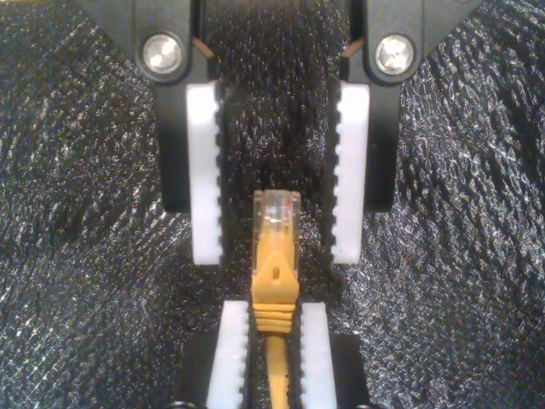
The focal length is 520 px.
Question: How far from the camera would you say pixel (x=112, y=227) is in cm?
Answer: 37.7

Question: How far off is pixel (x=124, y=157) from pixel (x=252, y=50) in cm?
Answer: 12.5

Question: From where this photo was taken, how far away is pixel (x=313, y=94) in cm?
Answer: 38.9

